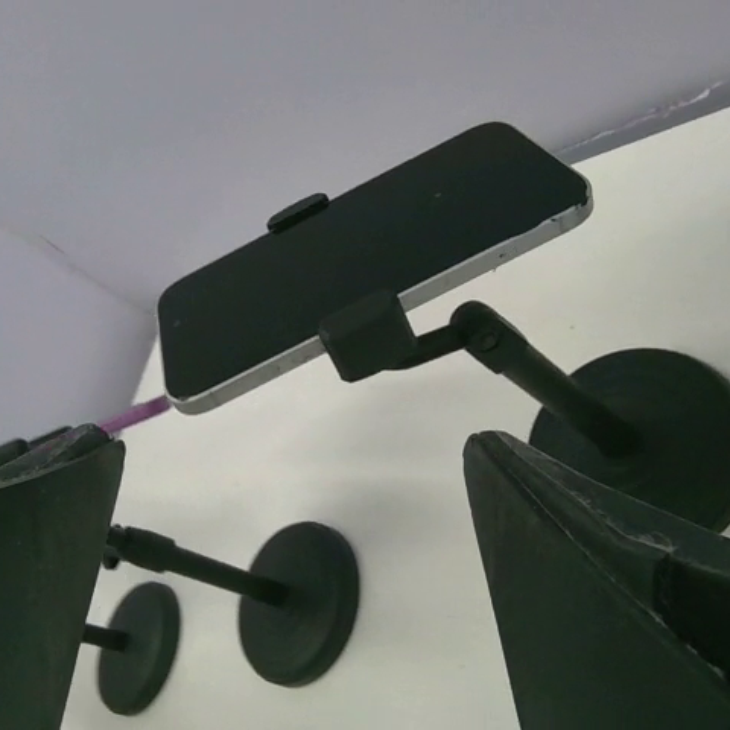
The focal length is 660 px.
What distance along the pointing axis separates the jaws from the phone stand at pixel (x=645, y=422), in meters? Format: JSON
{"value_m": 0.105}

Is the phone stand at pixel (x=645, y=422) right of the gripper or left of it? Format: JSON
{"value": "right"}

